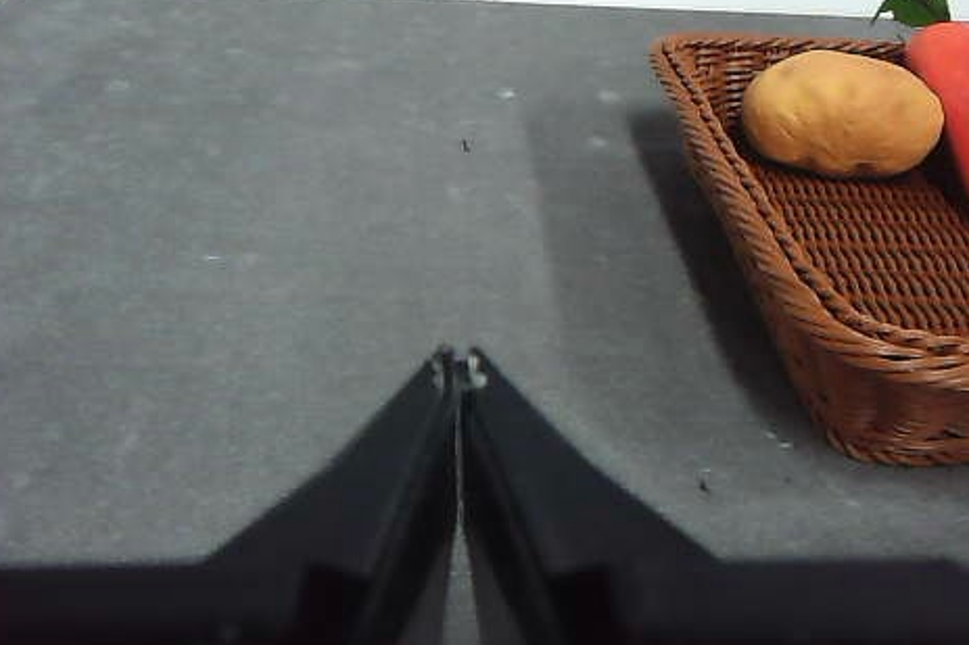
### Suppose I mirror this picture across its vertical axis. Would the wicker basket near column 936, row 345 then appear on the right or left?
left

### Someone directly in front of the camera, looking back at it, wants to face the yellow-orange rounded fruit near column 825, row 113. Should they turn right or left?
left

